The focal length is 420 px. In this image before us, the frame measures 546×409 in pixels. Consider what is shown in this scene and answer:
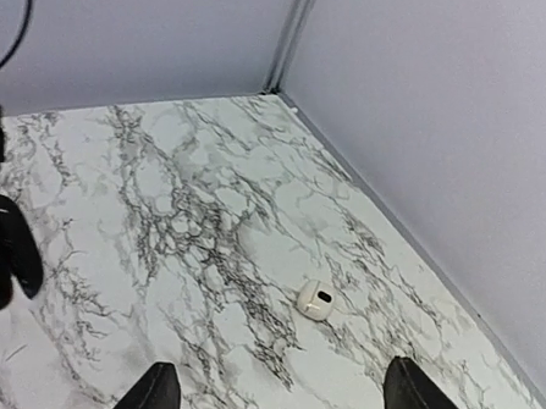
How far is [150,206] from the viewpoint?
56.2 cm

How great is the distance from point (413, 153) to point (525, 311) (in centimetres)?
31.7

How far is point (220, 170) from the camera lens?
25.93 inches

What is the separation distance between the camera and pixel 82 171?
56.3 cm

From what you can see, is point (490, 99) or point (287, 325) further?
point (490, 99)

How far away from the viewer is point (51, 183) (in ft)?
1.74

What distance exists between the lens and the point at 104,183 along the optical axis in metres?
0.56

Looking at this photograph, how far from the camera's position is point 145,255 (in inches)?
19.83

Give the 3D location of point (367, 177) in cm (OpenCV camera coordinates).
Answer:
(17.5, -4.9, 77.0)

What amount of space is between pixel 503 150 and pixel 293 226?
1.078 ft

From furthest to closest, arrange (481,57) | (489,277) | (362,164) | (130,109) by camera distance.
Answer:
(362,164), (130,109), (489,277), (481,57)

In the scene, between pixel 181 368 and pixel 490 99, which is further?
pixel 490 99

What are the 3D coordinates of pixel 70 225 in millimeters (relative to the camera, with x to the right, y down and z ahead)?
(-258, 30, 495)

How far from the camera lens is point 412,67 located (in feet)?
2.10

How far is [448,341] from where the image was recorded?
0.54 metres

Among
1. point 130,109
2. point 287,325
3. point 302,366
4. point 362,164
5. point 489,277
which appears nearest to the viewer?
point 302,366

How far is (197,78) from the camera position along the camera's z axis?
0.83m

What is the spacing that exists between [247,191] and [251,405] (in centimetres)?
32.9

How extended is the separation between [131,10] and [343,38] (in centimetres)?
39.8

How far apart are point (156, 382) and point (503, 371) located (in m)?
0.61

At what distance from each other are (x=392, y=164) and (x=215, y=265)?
36.7cm

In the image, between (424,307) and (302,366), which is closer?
(302,366)

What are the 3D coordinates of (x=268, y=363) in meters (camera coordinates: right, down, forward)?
(-0.006, 0.178, 0.451)
